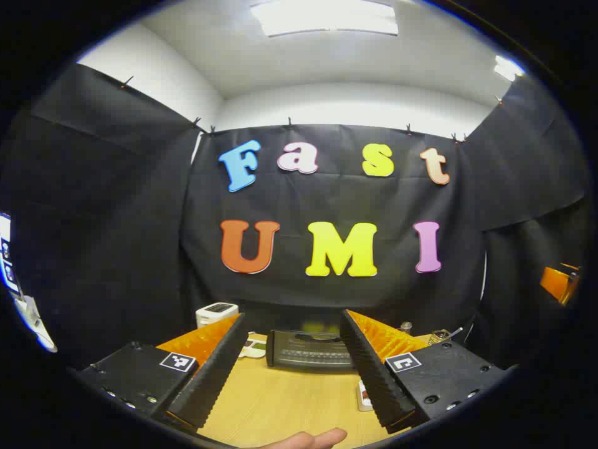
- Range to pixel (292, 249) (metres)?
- From the viewpoint of this photo, pixel (292, 249) is 0.91 m away.
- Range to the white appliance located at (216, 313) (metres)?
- Judging by eye, the white appliance located at (216, 313) is 0.61 m from the camera.
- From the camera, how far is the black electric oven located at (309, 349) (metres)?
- The black electric oven located at (309, 349) has a depth from the camera of 0.49 m.
